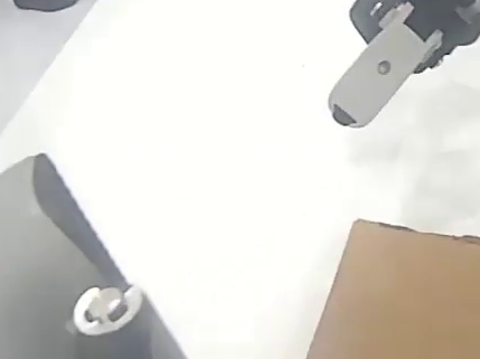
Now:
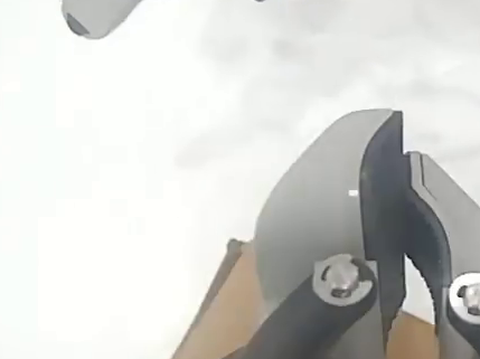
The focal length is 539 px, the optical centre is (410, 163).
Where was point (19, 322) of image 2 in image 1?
out of view
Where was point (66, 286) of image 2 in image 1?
[247, 332]
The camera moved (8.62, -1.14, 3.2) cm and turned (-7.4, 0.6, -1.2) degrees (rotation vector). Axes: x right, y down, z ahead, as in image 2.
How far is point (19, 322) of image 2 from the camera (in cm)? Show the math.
Same point in image 1: out of view, so can't triangulate
Depth ≈ 27.4 cm
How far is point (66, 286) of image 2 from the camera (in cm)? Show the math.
Same point in image 1: (247, 332)
Lens distortion: too large to triangulate
Depth ≈ 28.0 cm
